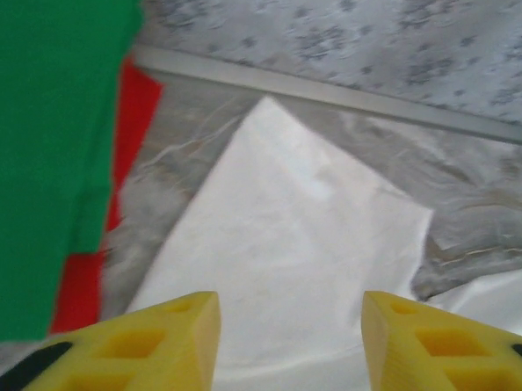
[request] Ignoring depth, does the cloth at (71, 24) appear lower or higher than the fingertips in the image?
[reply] Higher.
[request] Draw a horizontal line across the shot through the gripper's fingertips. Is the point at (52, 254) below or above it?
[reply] Above.
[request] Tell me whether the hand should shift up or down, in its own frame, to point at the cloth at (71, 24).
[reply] Up.
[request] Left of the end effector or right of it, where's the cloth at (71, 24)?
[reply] Left.
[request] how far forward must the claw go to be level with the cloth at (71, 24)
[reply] About 13.0 centimeters.
